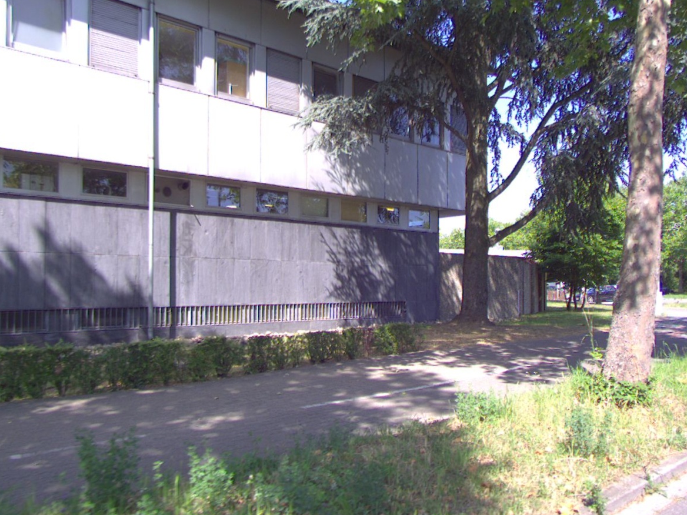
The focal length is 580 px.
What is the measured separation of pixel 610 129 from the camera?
48.4 ft

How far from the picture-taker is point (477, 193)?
1691 cm

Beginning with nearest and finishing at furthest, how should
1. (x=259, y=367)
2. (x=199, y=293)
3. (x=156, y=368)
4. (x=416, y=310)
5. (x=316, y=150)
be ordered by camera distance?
(x=156, y=368) → (x=259, y=367) → (x=199, y=293) → (x=316, y=150) → (x=416, y=310)

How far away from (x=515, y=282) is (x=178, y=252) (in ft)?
47.1

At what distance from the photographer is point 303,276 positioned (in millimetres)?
16233

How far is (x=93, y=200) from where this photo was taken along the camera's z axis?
12426 millimetres

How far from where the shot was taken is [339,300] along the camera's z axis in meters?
17.1

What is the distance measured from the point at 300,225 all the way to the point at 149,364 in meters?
8.61

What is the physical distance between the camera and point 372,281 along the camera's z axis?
18.0m

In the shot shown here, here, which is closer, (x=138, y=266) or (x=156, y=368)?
(x=156, y=368)

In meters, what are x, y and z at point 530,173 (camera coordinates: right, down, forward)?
(4.61, -2.00, 14.70)

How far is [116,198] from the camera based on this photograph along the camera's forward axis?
12.8 metres

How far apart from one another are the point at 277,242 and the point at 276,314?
6.16ft

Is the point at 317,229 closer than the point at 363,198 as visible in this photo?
Yes

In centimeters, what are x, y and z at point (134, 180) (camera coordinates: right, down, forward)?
(-476, -169, 1317)

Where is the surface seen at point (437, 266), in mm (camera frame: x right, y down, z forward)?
(3176, 312, 19980)

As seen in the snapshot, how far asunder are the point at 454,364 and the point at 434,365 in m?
0.44

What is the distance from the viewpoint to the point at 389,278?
60.7 ft

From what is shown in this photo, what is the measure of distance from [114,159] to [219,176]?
2.52 meters

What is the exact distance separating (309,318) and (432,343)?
4.67 metres

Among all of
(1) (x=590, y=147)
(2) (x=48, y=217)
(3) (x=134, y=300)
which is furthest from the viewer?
(1) (x=590, y=147)

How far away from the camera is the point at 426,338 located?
13.6m

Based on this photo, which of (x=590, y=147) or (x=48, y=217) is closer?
(x=48, y=217)
